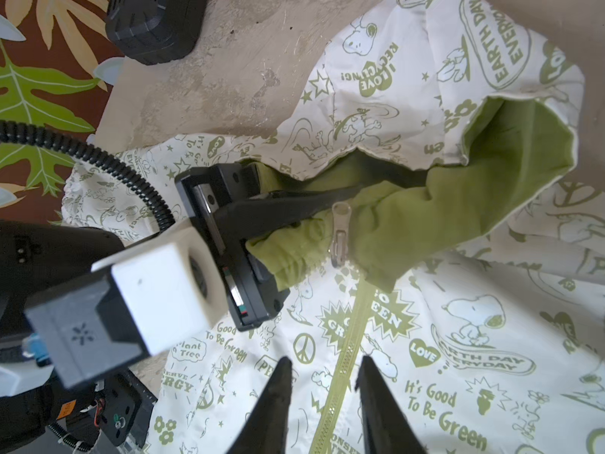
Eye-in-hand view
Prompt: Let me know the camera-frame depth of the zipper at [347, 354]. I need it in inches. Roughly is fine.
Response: Maybe 11 in.

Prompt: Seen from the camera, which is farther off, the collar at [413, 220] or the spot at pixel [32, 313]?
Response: the collar at [413, 220]

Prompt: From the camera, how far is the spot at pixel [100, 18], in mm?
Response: Roughly 522 mm from the viewpoint.

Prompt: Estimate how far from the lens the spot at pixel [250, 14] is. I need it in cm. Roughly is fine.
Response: Around 40 cm.

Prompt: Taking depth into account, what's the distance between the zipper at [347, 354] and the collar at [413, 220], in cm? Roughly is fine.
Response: Looks like 19 cm.

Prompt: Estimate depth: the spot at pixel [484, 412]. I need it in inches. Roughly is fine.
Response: It's about 9 in away.

